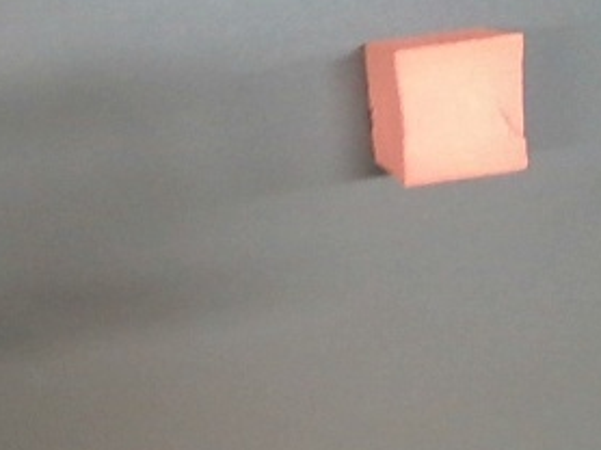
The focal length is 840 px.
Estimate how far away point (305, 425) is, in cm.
48.3
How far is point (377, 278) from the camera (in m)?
0.458
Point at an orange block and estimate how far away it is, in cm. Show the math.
Pixel: (448, 109)
Edges: (367, 116), (524, 100)
Span in the image = sqrt((524 - 367)^2 + (116 - 100)^2) = 158 px
Physical span ≈ 7.5 cm
Depth = focal length * physical span / span in the image = 840 * 7.5 / 158 = 39.9 cm
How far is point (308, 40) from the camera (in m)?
0.420
